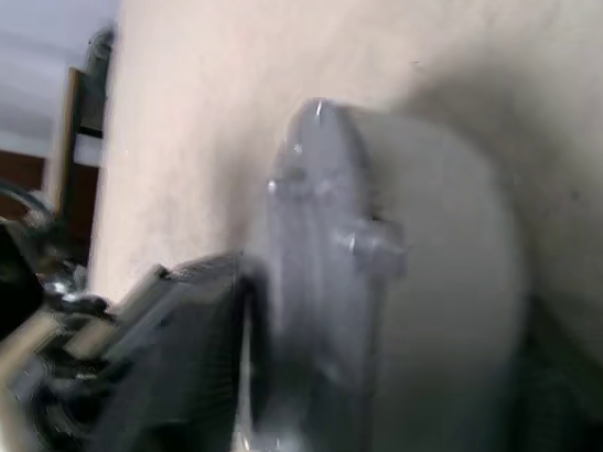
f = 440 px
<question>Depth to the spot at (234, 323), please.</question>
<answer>Roughly 8.1 centimeters.</answer>
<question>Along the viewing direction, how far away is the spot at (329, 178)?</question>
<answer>Roughly 7.2 centimeters.</answer>
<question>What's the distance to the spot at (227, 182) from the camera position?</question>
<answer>Roughly 23.0 centimeters.</answer>
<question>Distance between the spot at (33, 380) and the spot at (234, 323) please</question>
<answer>Roughly 9.8 centimeters.</answer>
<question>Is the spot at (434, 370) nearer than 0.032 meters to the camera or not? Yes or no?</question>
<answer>No.</answer>
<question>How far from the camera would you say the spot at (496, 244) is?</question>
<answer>Roughly 7.1 centimeters.</answer>
